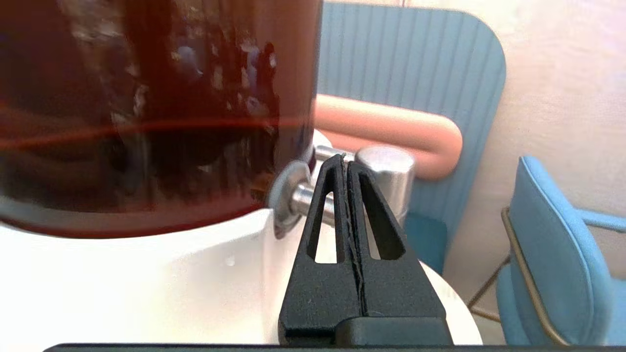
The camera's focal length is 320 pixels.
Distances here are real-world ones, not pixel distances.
distance from the point at <499, 222> to the point at <332, 71> is roughly 0.794 m
Seen from the camera, the point at <487, 251> lies at a depth of 1.187 m.
The depth of the point at <499, 222> is 1.122 m.
As for the point at <238, 28> and the point at <332, 71>, the farther away is the point at <332, 71>.
Of the point at <487, 127> and the point at <243, 55>, the camera is closer to the point at <243, 55>.
